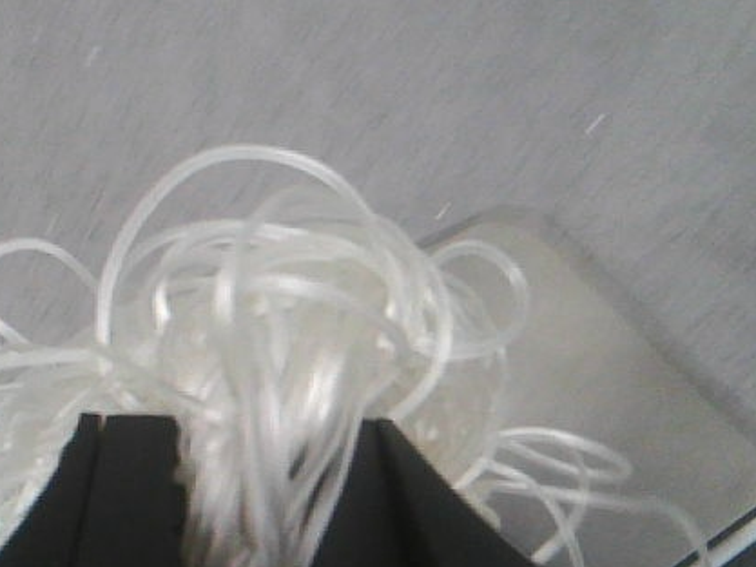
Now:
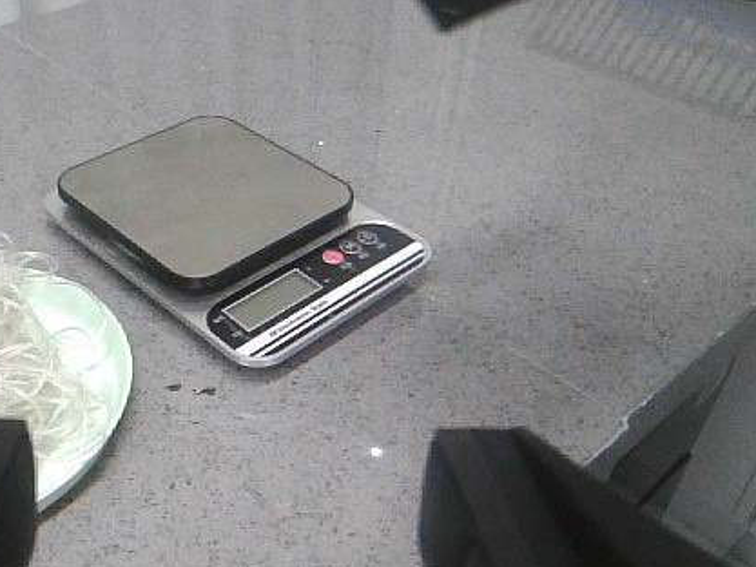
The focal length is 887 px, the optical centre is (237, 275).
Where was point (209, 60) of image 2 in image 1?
[481, 49]
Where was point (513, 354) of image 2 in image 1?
out of view
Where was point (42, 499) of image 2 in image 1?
out of view
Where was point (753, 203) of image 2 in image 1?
out of view
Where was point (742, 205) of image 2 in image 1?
out of view
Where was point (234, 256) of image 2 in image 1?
out of view
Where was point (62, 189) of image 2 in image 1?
hidden
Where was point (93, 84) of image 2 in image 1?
[304, 72]
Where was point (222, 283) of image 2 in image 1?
out of view
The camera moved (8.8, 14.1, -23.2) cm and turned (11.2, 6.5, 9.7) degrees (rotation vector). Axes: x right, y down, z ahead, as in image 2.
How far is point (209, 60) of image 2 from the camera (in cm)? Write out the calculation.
In image 1: (481, 49)
Lens distortion: small
Corrected for the turn = (481, 49) rotated by (-11.2, -6.5, -9.7) degrees = (345, 202)
Disparity in y = 202 - 60 = 142 px
Pixels from centre = 202 - 275 = -73 px
Depth = (focal length × move down - pixels from centre × move ahead) / disparity = (887 × 14.1 - (-73) × (-23.2)) / 142 = (12506.7 - 1693.6) / 142 = 10813.1 / 142 = 76.1 cm
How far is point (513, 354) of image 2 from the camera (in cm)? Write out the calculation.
In image 1: out of view, so can't triangulate
Estimated depth ≈ 46.8 cm
